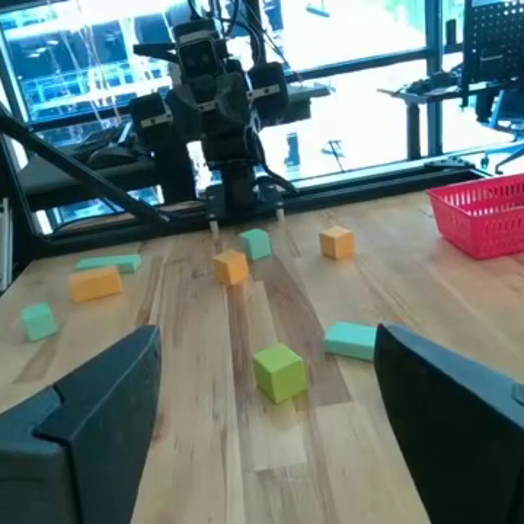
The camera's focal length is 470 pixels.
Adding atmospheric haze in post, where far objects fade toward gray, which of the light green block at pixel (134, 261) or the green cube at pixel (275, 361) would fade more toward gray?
the light green block
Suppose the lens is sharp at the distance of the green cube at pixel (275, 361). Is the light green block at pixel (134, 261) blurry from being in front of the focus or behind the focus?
behind the focus
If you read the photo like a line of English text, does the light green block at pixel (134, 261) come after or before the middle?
before
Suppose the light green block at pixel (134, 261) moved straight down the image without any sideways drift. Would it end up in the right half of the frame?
no
